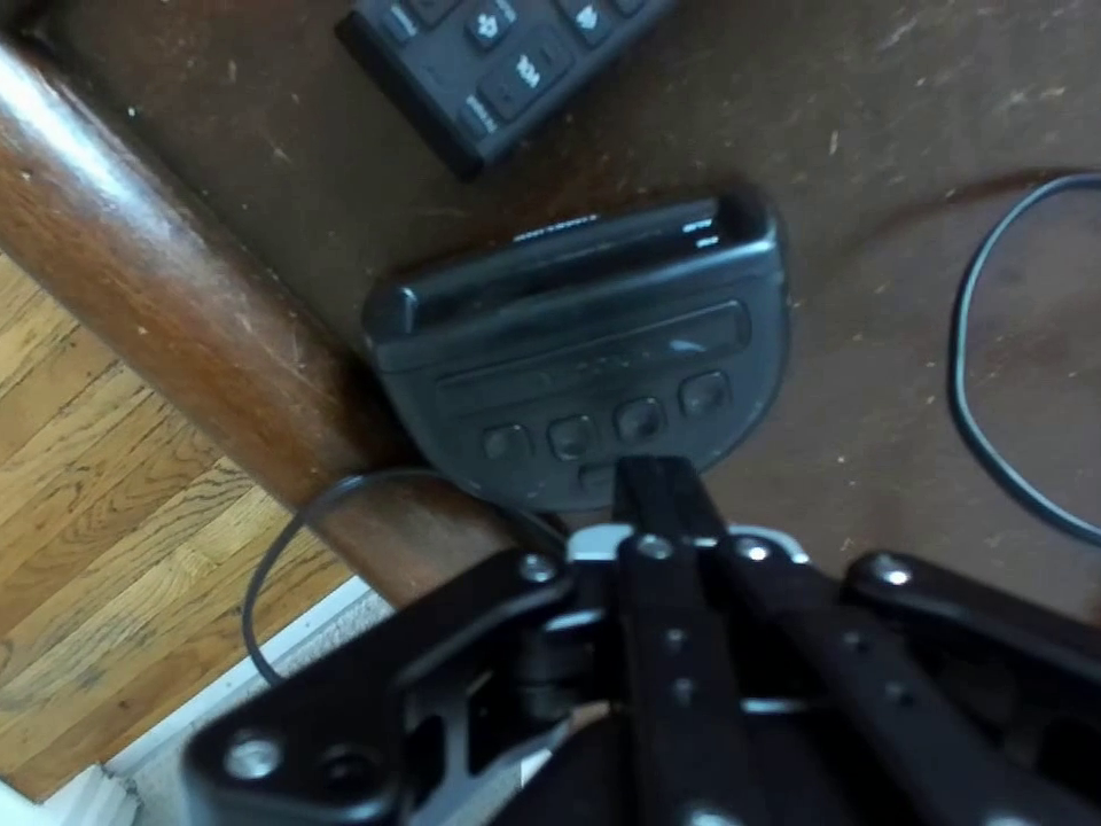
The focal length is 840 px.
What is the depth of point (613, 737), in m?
0.090
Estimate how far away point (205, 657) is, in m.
1.141
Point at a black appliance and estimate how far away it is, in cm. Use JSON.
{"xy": [583, 378], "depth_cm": 18.7}
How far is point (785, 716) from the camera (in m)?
0.095
